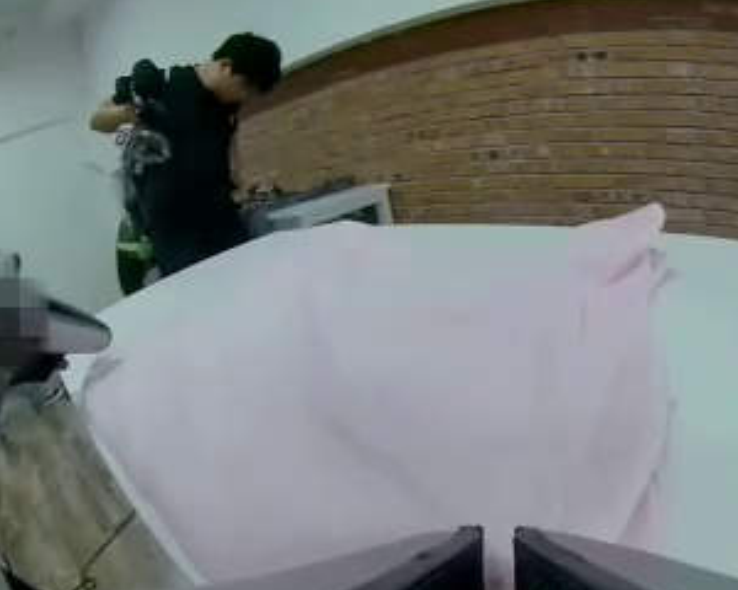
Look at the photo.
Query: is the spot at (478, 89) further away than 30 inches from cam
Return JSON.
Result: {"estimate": true}
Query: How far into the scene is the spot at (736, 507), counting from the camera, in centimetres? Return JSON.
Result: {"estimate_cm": 9.5}
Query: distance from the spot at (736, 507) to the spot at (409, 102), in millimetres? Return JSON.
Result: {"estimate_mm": 1820}
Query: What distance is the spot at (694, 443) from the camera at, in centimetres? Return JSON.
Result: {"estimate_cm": 13.6}
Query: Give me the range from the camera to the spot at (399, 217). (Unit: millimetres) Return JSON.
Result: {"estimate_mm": 1918}
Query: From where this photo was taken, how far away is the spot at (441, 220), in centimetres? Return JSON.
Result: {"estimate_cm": 176.4}
